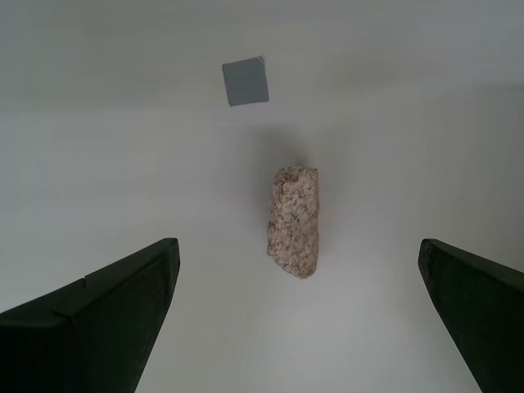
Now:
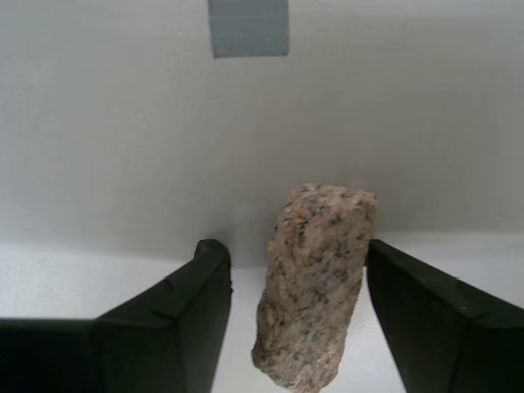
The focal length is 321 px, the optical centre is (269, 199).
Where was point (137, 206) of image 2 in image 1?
[196, 190]
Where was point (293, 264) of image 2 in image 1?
[280, 202]
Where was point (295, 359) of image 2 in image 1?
[287, 250]
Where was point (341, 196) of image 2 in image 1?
[298, 170]
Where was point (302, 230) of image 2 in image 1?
[282, 186]
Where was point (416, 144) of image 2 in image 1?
[344, 139]
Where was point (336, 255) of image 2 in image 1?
[299, 197]
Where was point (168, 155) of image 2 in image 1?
[210, 160]
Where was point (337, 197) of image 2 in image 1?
[297, 171]
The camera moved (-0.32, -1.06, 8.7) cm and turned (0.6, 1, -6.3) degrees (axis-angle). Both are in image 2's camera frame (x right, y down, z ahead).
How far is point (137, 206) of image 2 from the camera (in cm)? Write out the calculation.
Same point in image 1: (196, 190)
Lens distortion: small
Without the rotation = (196, 190) rotated by (-0.6, -1, 6.3) degrees = (191, 185)
Parallax in x = 191 - 137 = 54 px
Pixels from centre = 191 - 269 = -78 px
Depth = (focal length * move right - pixels from centre * move ahead) / parallax = (321 * (-0.32) - (-78) * 8.7) / 54 = (-102.72 - (-678.6)) / 54 = 575.88 / 54 = 10.7 cm
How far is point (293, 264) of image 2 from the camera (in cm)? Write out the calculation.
Same point in image 1: (280, 202)
Lens distortion: small
Without the rotation = (280, 202) rotated by (-0.6, -1, 6.3) degrees = (274, 206)
Parallax in y = 206 - 264 = -58 px
Pixels from centre = 206 - 199 = 7 px
Depth = (focal length * move down - pixels from centre * move ahead) / parallax = (321 * (-1.06) - 7 * 8.7) / (-58) = (-340.26 - 60.9) / (-58) = -401.16 / (-58) = 6.9 cm
